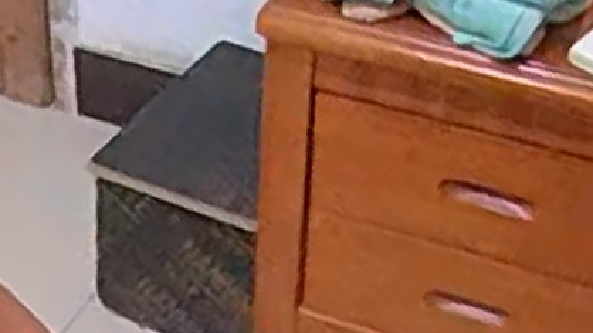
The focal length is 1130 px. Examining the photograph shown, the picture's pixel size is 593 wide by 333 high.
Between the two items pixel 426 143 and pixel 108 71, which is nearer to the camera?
pixel 426 143

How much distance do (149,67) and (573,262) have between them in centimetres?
78.3

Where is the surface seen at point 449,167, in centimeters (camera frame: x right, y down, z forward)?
(14.8, 0.1, 109.0)

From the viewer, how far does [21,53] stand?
1760 millimetres

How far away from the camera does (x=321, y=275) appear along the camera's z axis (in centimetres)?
124.6

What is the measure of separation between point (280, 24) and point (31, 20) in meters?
0.773

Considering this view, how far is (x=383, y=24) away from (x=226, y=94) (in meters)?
0.598

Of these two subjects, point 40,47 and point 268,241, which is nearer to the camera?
point 268,241

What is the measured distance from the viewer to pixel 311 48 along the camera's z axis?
1073mm

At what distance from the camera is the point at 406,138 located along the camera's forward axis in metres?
1.084

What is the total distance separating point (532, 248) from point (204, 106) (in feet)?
2.172

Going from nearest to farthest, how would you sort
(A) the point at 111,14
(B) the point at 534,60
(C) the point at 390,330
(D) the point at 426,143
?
(B) the point at 534,60
(D) the point at 426,143
(C) the point at 390,330
(A) the point at 111,14

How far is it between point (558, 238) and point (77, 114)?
92.2 cm

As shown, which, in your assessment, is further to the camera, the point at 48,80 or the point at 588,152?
the point at 48,80

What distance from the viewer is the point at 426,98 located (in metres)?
1.044

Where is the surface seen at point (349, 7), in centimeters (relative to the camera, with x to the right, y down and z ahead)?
(4.9, -14.7, 103.4)

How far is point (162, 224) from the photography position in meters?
1.317

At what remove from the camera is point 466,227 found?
3.691 feet

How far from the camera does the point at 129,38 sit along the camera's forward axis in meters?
1.659

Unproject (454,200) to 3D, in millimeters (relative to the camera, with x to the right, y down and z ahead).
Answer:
(156, 33, 1112)

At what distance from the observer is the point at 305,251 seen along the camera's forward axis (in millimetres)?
1241

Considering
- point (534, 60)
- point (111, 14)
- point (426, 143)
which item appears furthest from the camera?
point (111, 14)

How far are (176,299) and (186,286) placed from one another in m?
0.026
